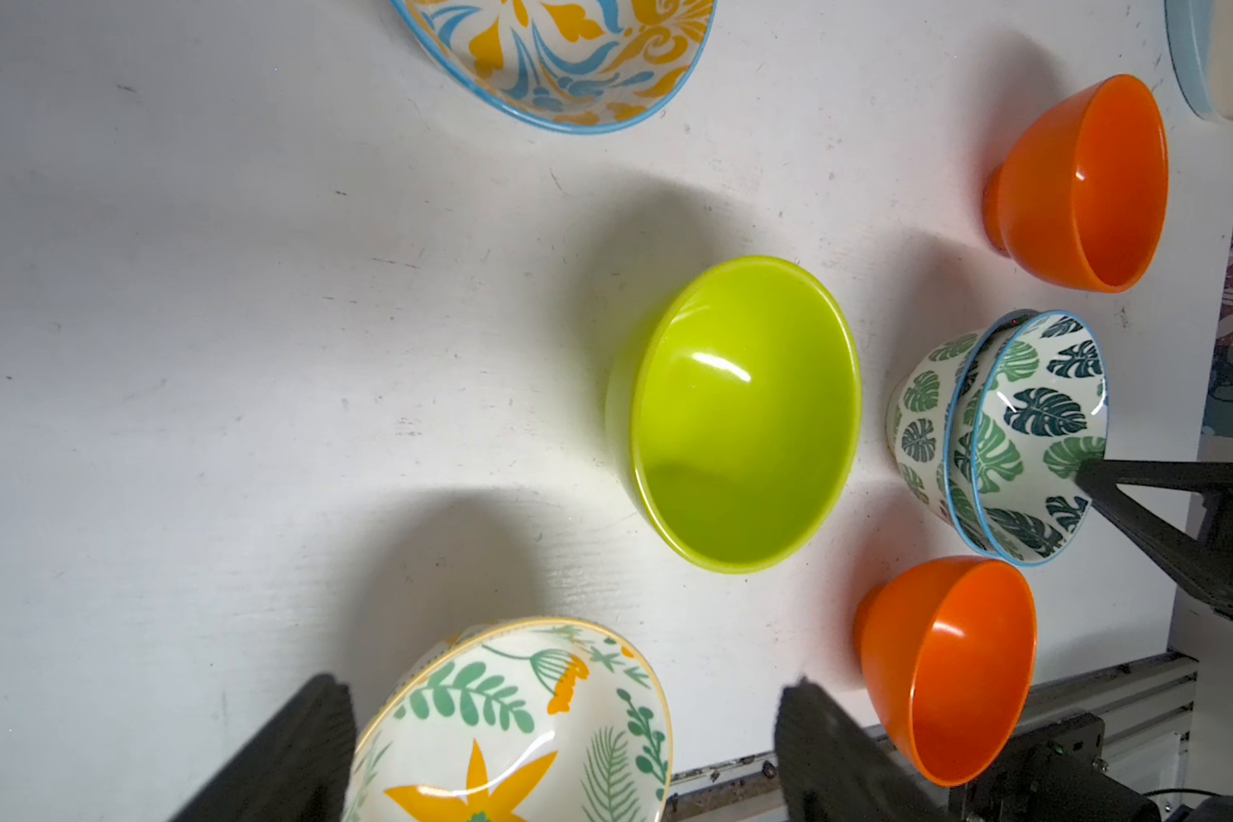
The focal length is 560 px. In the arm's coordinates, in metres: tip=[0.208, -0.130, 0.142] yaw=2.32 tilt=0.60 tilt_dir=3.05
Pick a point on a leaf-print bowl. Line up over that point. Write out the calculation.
Leaf-print bowl: at (1034, 414)
Spot straight below the gripper: (412, 502)
Gap right in the image ≈ 0.331 m
Gap up in the image ≈ 0.018 m
Image right, in the arm's axes = (cos(yaw), sin(yaw)) = (cos(2.32), sin(2.32)) = (-0.681, 0.732)
Image up, in the arm's axes = (-sin(yaw), cos(yaw)) = (-0.732, -0.681)
Move = gap right × image right + gap up × image up = 0.331 × (-0.681, 0.732) + 0.018 × (-0.732, -0.681) = (-0.239, 0.230) m
New position = tip + move = (0.208, -0.130) + (-0.239, 0.230) = (-0.031, 0.100) m
Length of the move = √((-0.239)² + 0.230²) = 0.332 m
Lined up before the move (within 0.02 m)? 0.332 ≥ 0.02, so no
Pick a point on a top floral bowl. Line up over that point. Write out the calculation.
Top floral bowl: at (555, 1)
Spot straight below the gripper: (412, 502)
Gap right in the image ≈ 0.056 m
Gap up in the image ≈ 0.180 m
Image right, in the arm's axes = (cos(yaw), sin(yaw)) = (cos(2.32), sin(2.32)) = (-0.681, 0.732)
Image up, in the arm's axes = (-sin(yaw), cos(yaw)) = (-0.732, -0.681)
Move = gap right × image right + gap up × image up = 0.056 × (-0.681, 0.732) + 0.180 × (-0.732, -0.681) = (-0.170, -0.082) m
New position = tip + move = (0.208, -0.130) + (-0.170, -0.082) = (0.038, -0.212) m
Length of the move = √((-0.170)² + (-0.082)²) = 0.189 m
Lined up before the move (within 0.02 m)? 0.189 ≥ 0.02, so no
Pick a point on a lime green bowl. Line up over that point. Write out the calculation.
Lime green bowl: at (737, 380)
Spot straight below the gripper: (412, 502)
Gap right in the image ≈ 0.140 m
Gap up in the image ≈ 0.040 m
Image right, in the arm's axes = (cos(yaw), sin(yaw)) = (cos(2.32), sin(2.32)) = (-0.681, 0.732)
Image up, in the arm's axes = (-sin(yaw), cos(yaw)) = (-0.732, -0.681)
Move = gap right × image right + gap up × image up = 0.140 × (-0.681, 0.732) + 0.040 × (-0.732, -0.681) = (-0.125, 0.075) m
New position = tip + move = (0.208, -0.130) + (-0.125, 0.075) = (0.083, -0.055) m
Length of the move = √((-0.125)² + 0.075²) = 0.146 m
Lined up before the move (within 0.02 m)? 0.146 ≥ 0.02, so no
